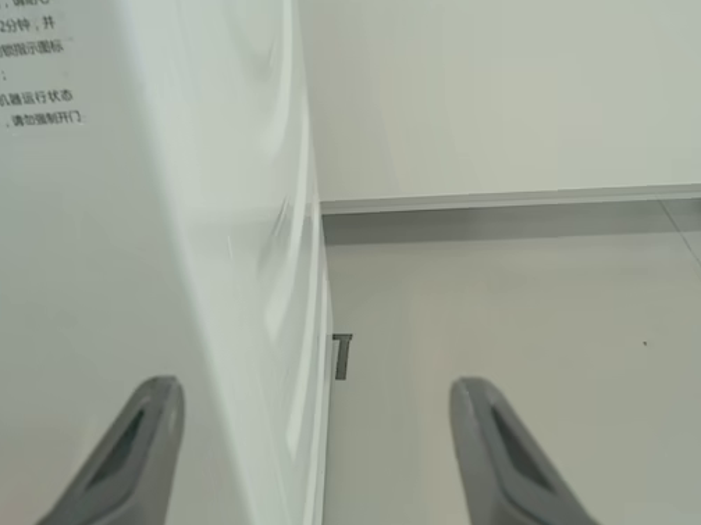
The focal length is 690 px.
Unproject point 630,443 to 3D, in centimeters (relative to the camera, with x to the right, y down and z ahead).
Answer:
(24.8, 16.1, 60.7)

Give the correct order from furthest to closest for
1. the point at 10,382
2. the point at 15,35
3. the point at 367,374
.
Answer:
the point at 367,374, the point at 10,382, the point at 15,35

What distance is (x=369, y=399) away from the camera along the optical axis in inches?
26.87

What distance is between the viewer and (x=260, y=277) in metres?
0.351

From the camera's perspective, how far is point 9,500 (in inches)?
11.13

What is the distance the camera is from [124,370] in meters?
0.245

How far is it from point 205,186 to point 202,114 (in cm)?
2.6

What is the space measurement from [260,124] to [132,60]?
194 mm

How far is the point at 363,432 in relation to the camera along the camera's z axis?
63.9cm

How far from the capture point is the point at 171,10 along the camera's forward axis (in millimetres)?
227

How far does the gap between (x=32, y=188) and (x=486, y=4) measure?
25.47 inches

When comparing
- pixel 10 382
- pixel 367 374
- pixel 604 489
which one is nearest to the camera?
pixel 10 382

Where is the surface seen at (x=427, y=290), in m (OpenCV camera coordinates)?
(0.092, 0.036, 0.849)

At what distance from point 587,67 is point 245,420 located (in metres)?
0.650

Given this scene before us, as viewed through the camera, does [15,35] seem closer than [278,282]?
Yes

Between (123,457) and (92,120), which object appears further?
(92,120)

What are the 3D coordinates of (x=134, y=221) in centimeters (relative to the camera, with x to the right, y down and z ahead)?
(-6.9, -1.3, 21.6)

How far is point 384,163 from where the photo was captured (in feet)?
2.797

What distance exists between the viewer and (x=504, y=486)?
0.283ft

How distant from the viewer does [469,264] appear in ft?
2.953

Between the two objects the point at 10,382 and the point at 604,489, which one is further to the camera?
the point at 604,489

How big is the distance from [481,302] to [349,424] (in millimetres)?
257

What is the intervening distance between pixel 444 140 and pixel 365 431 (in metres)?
0.369
